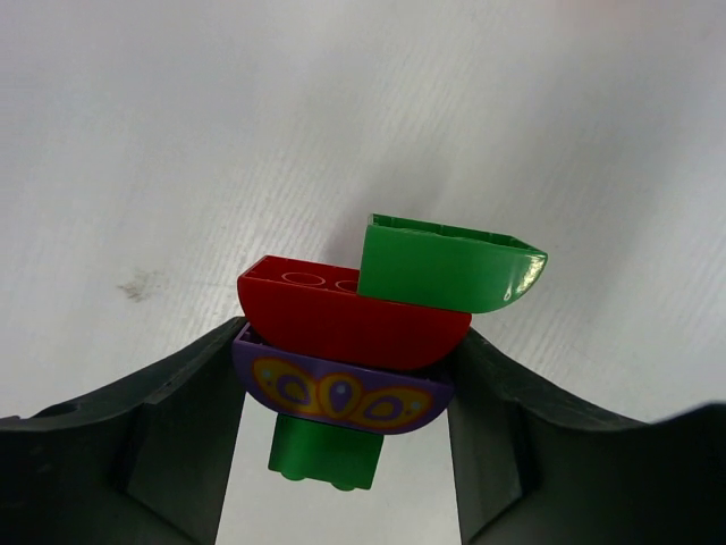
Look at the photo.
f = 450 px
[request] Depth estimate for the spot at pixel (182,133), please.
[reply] 7.4 in
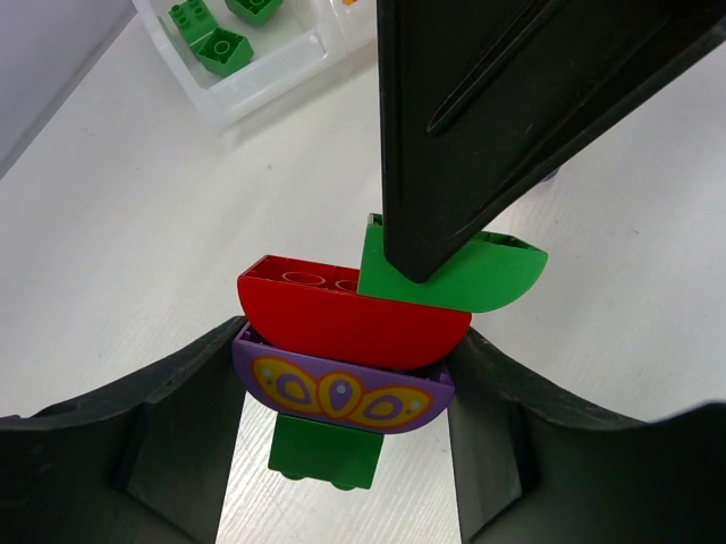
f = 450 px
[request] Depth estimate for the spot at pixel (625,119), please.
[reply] 12.6 in
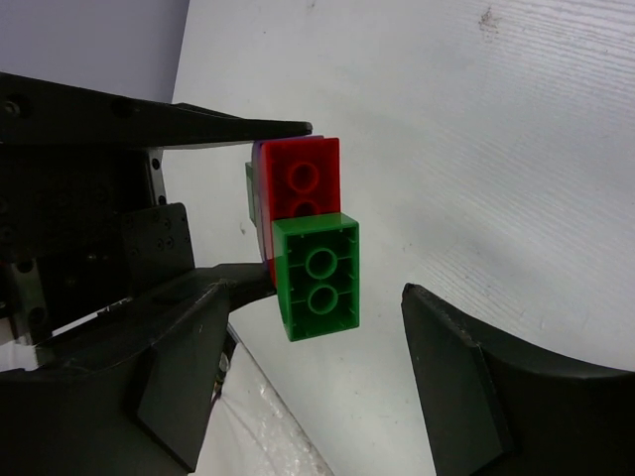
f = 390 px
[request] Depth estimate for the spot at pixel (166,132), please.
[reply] 6.1 in
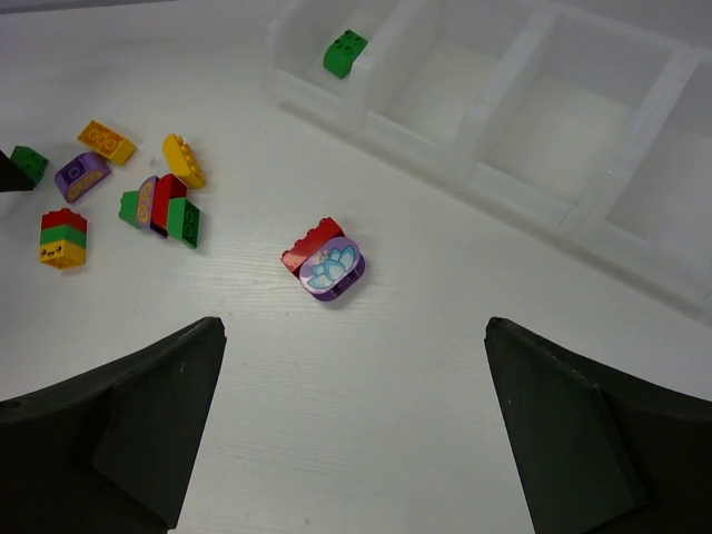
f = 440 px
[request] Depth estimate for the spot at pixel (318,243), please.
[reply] 16.3 in
